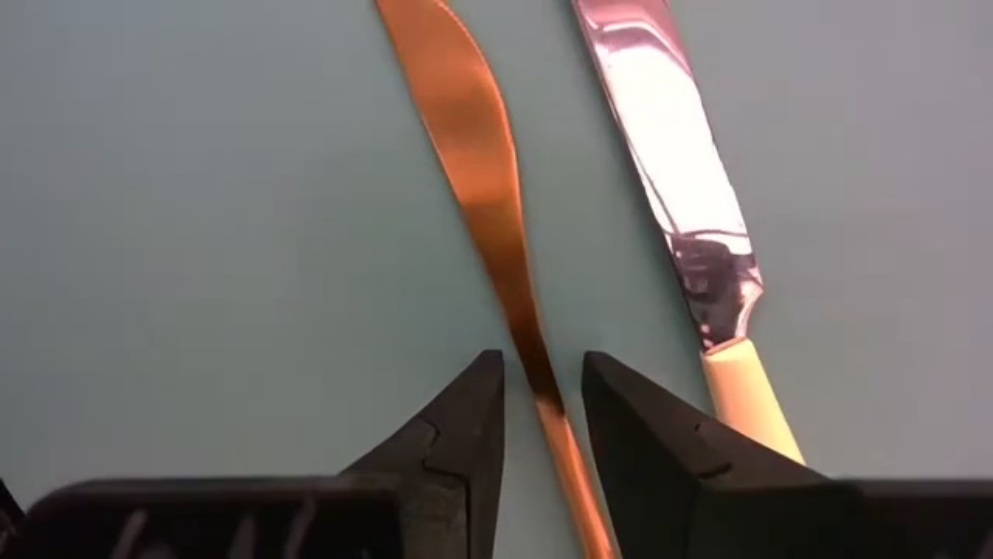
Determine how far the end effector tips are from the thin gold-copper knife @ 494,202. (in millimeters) About 38 mm.
